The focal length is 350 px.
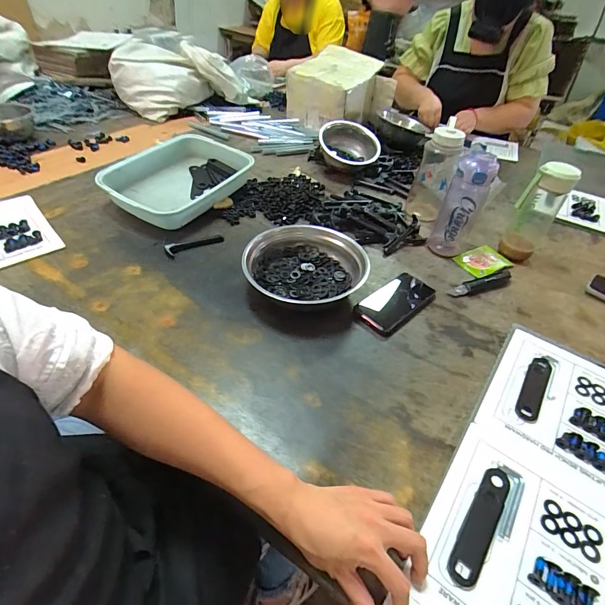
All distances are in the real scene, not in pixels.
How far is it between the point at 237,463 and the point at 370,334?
31.8 cm

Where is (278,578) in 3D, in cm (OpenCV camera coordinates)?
(-4.3, 50.5, 63.7)

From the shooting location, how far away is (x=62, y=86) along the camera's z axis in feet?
4.052

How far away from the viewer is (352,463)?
436 mm

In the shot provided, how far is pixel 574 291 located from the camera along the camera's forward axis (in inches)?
28.53

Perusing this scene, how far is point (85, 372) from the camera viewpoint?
12.64 inches

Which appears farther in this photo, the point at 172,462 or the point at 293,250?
the point at 293,250

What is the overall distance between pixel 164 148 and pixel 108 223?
308 mm

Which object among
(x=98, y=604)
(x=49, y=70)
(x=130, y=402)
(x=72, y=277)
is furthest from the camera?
(x=49, y=70)

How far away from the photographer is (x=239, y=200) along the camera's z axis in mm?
838

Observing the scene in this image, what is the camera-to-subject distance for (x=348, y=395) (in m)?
0.506

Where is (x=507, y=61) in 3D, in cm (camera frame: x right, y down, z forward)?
(75.9, -89.4, 129.1)

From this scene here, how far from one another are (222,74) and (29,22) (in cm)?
152.2

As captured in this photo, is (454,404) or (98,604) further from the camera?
(454,404)

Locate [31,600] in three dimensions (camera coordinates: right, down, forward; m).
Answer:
(-0.151, 0.166, 0.193)

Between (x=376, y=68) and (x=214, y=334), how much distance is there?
3.702 feet

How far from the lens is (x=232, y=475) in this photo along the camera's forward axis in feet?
1.124

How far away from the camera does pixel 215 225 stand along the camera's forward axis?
78.3cm

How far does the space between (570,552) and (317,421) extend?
308 mm

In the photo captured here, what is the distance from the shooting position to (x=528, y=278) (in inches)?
29.11

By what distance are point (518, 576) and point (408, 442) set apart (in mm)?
163

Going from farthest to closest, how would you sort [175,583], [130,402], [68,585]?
[175,583]
[130,402]
[68,585]

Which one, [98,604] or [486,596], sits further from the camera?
[486,596]
